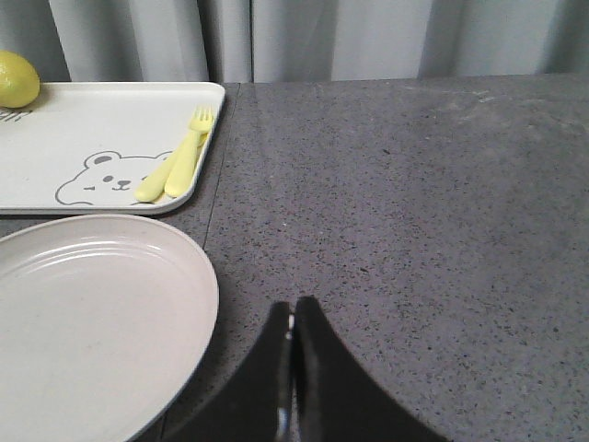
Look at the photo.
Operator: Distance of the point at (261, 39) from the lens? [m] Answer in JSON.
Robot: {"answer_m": 0.599}
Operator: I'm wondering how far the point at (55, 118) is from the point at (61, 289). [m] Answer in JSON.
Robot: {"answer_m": 0.293}
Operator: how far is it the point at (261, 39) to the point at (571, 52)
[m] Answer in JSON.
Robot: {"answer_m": 0.429}
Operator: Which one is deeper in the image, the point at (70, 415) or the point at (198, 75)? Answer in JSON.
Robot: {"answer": "point at (198, 75)"}
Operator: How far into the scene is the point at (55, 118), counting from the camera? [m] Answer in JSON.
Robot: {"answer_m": 0.541}
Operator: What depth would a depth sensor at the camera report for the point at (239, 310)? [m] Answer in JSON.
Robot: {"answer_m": 0.310}
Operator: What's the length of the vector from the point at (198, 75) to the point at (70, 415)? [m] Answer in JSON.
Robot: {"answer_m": 0.481}
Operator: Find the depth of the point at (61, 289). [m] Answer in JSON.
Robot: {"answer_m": 0.328}
